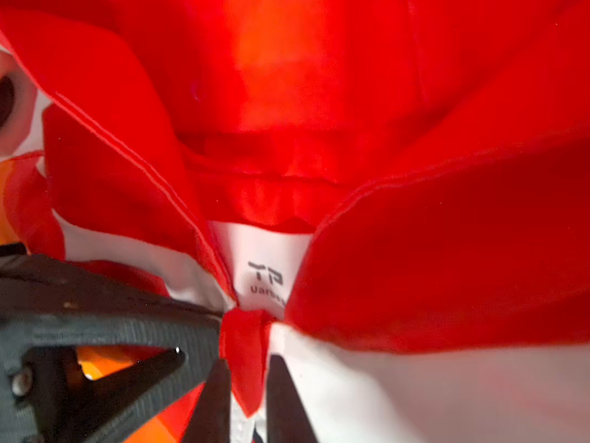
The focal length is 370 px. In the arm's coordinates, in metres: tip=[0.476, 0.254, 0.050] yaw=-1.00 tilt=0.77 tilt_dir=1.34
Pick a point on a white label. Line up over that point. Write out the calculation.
White label: at (263, 255)
Going straight down, the gripper lands at: (301, 343)
Error right in the picture ≈ -0.014 m
Error up in the picture ≈ 0.024 m
Picture right, in the arm's axes = (cos(yaw), sin(yaw)) = (cos(-1.00), sin(-1.00)) = (0.540, -0.841)
Picture up, in the arm's axes = (-sin(yaw), cos(yaw)) = (0.841, 0.540)
Move = error right · picture right + error up · picture up = -0.014 · (0.540, -0.841) + 0.024 · (0.841, 0.540) = (0.013, 0.025) m
New position = tip + move = (0.476, 0.254) + (0.013, 0.025) = (0.489, 0.279) m
Distance to move = √(0.013² + 0.025²) = 0.028 m
Lined up before the move (within 0.02 m)? 0.028 ≥ 0.02, so no
